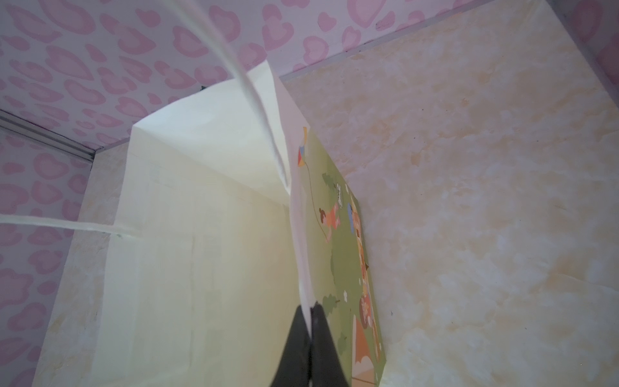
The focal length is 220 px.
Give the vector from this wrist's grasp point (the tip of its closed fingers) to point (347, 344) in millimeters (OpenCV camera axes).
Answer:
(28, 47, 56)

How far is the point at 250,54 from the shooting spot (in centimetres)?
46.4

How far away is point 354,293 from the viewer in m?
0.192

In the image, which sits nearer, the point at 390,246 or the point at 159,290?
the point at 159,290

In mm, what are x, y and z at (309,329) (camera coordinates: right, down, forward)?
(1, 45, 78)

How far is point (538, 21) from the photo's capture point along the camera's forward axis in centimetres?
33.7

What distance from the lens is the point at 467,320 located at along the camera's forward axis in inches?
10.38

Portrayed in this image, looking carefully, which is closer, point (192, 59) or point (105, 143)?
point (192, 59)

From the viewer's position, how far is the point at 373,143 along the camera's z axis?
0.371 m

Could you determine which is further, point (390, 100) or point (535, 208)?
point (390, 100)

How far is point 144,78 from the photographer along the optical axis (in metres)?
0.494

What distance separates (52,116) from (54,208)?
0.794 feet

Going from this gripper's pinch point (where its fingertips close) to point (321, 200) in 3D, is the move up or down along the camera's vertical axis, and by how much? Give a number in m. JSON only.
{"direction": "up", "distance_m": 0.046}

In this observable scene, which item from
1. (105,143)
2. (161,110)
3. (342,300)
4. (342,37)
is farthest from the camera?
(105,143)

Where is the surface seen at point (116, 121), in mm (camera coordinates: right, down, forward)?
(-534, -191, 604)

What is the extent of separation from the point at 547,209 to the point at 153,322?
0.423m

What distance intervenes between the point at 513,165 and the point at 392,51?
0.276 metres

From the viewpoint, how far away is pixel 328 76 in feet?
1.463

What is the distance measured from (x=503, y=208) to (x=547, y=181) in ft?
0.200

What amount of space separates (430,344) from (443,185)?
19.9 centimetres

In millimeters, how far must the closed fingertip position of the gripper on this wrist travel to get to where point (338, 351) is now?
59

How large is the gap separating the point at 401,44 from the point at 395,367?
0.495 metres

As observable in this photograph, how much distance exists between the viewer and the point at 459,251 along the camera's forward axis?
28.6 cm

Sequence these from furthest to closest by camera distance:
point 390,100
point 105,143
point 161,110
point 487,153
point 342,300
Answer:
point 105,143 → point 390,100 → point 487,153 → point 342,300 → point 161,110

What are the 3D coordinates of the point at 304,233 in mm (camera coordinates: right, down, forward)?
(-1, 18, 105)

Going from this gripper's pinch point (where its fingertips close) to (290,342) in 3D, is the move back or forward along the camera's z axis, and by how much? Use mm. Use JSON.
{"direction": "back", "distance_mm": 23}

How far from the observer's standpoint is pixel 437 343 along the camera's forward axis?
267 mm
